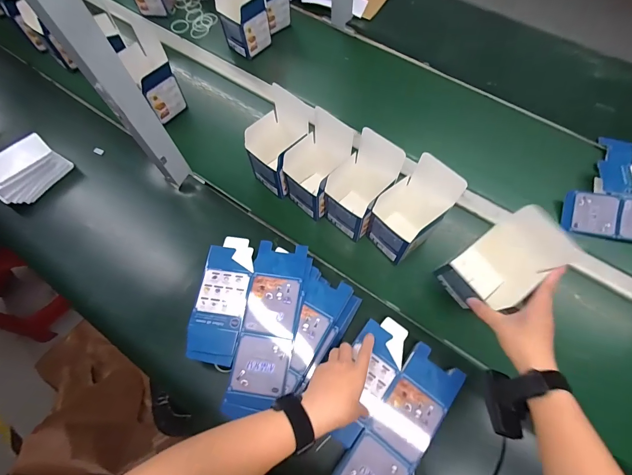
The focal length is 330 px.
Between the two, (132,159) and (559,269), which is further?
(132,159)

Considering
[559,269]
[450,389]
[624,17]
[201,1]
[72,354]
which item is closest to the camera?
[559,269]

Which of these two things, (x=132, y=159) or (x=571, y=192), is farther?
(x=132, y=159)

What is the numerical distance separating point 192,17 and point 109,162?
1.479ft

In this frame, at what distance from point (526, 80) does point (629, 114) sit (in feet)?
0.802

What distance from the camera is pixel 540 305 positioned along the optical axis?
15.56 inches

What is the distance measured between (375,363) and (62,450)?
84.5 cm

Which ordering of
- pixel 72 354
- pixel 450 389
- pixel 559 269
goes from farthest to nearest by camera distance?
pixel 72 354
pixel 450 389
pixel 559 269

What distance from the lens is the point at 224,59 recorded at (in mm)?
789

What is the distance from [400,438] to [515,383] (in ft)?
0.589

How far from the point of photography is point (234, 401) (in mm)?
454

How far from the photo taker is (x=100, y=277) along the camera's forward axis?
0.630 metres

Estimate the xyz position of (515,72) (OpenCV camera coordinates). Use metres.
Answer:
(0.494, -0.410, 0.798)

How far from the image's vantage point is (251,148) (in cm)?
59.4

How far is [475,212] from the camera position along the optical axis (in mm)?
618

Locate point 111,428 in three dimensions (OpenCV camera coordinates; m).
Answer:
(-0.633, 0.590, 1.029)

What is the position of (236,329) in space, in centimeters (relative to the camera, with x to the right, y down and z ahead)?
(-11.8, 13.6, 48.8)

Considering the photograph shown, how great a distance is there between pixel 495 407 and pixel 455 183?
0.286 metres

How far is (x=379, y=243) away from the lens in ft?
1.920

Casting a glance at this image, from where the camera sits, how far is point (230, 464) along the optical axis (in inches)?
13.23

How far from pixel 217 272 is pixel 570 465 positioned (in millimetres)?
472

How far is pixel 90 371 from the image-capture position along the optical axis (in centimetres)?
102.2

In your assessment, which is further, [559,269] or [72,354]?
[72,354]
